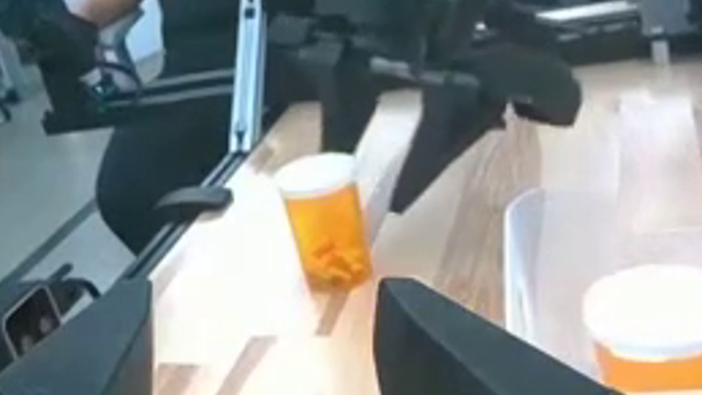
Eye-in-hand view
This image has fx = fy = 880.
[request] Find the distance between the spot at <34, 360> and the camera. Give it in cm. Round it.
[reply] 8
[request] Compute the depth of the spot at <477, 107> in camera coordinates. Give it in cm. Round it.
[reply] 50
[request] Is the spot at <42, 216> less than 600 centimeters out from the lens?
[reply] yes
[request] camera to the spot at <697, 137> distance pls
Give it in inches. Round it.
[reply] 23
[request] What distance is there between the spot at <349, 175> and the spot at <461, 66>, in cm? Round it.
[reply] 8
